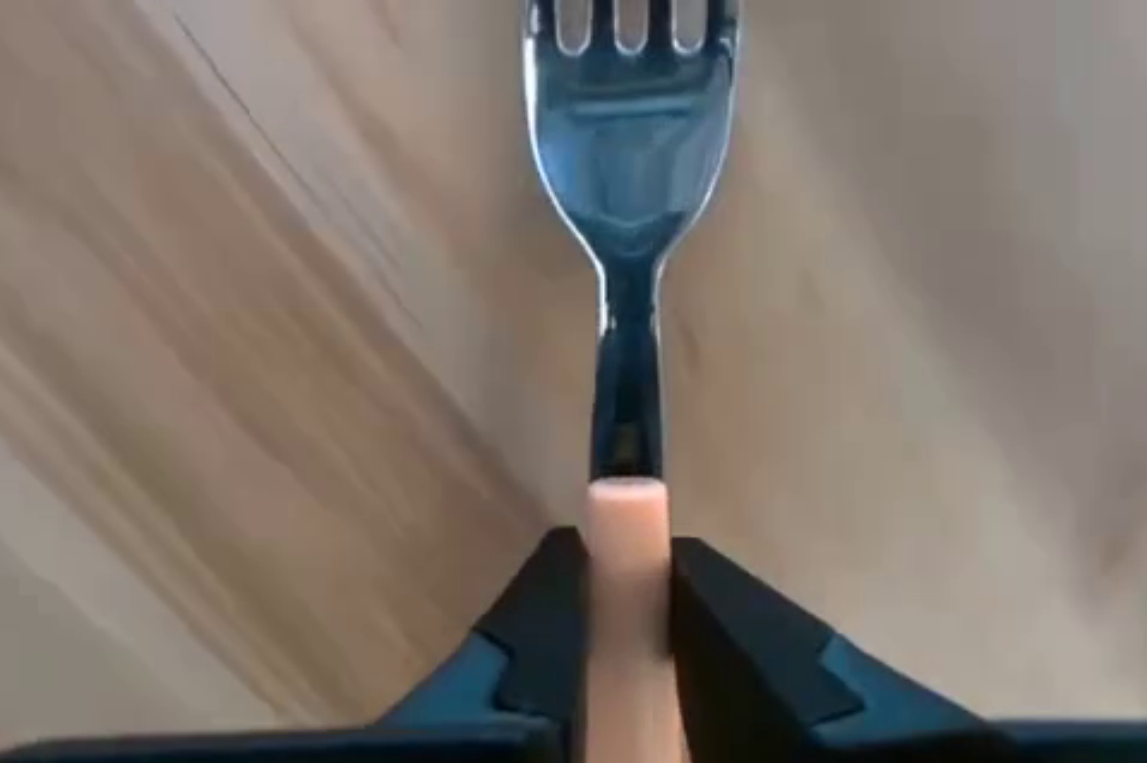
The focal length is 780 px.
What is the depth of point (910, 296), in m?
0.107
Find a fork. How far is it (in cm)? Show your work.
Pixel: (629, 106)
Endpoints: (631, 49), (631, 476)
Size in the image = 476 - 49 = 427 px
Actual size ≈ 5.3 cm
Distance = focal length * actual size / size in the image = 780 * 5.3 / 427 = 9.7 cm
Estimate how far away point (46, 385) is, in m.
0.117
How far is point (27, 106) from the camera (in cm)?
10.2
